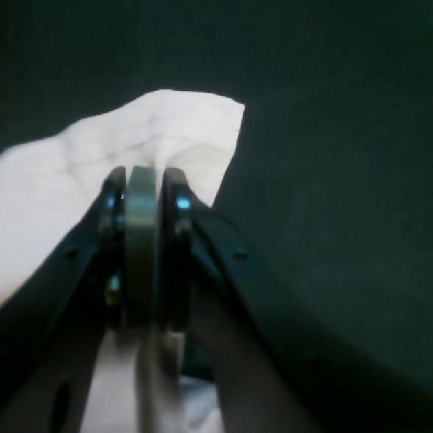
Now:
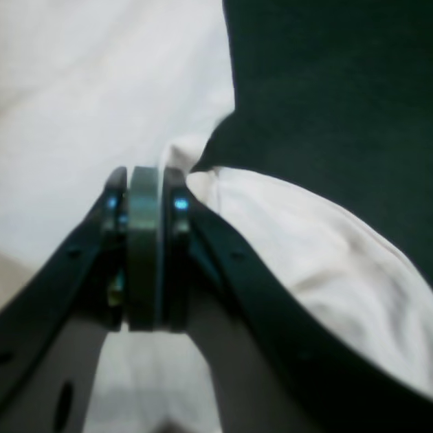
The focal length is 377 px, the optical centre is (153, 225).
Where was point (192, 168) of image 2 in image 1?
hidden
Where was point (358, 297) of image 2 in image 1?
hidden
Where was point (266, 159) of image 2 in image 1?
hidden
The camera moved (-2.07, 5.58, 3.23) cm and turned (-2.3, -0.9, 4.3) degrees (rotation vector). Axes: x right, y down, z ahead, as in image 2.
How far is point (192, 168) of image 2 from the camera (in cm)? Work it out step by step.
Match in image 1: hidden, so can't triangulate
Estimated depth ≈ 15.6 cm
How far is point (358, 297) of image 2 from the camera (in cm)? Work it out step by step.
Match in image 1: hidden, so can't triangulate
Estimated depth ≈ 16.1 cm
